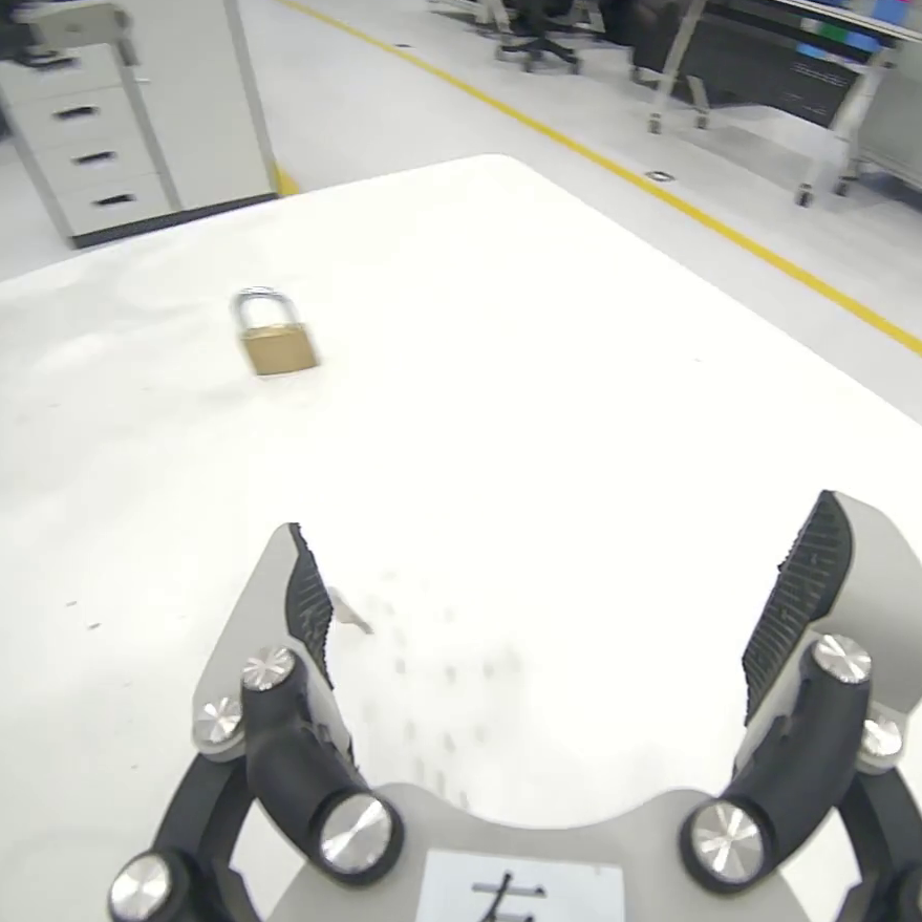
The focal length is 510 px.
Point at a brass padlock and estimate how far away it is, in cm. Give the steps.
Location: (277, 349)
Endpoints: (241, 339), (300, 321)
Size in pixels = √((300 - 241)² + (339 - 321)²) = 62 px
Real size ≈ 4.2 cm
Depth = focal length × real size / size in pixels = 510 × 4.2 / 62 = 34.5 cm
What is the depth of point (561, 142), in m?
2.606
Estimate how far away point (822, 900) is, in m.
0.187
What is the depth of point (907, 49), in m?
2.130
